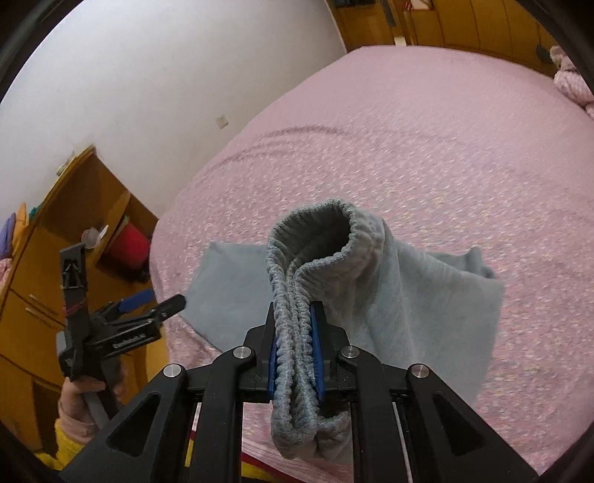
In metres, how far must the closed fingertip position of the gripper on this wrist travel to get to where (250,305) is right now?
0.180

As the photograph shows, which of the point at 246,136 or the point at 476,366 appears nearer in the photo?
the point at 476,366

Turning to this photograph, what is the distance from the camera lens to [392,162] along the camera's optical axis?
1.105 feet

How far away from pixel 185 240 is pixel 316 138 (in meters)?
0.357

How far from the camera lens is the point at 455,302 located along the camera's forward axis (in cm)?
18.0

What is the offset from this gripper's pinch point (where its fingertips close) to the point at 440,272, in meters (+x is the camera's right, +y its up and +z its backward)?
(0.142, 0.012, -0.067)

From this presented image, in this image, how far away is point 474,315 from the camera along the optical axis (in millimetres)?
166

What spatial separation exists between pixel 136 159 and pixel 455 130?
5.208 ft

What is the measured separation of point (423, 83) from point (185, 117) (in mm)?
1436

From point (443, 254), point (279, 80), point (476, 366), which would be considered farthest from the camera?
point (279, 80)

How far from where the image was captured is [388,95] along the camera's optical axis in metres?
0.480

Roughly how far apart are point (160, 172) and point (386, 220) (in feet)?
4.937

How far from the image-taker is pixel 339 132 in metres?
0.440

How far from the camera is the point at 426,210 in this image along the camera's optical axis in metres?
0.268

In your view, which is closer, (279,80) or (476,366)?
(476,366)

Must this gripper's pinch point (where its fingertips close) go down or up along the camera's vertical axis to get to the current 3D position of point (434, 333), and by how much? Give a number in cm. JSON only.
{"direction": "down", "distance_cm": 4.4}

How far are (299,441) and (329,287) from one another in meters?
0.079

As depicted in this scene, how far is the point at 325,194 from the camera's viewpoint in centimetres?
35.0

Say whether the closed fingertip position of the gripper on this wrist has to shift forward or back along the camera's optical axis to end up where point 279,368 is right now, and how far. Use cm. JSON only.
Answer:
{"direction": "back", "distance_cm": 5.1}

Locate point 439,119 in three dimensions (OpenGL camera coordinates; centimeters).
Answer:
(30.1, 27.4, -35.6)

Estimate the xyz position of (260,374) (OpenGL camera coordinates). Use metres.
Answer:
(-0.013, -0.045, -0.071)

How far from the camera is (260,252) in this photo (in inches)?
13.02

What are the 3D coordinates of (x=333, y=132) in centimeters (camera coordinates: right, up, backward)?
(7.8, 25.6, -44.9)

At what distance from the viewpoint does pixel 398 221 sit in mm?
275

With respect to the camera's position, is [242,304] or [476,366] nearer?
[476,366]

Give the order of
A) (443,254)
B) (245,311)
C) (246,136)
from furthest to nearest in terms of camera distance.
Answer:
(246,136) → (245,311) → (443,254)

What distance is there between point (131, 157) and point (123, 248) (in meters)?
0.633
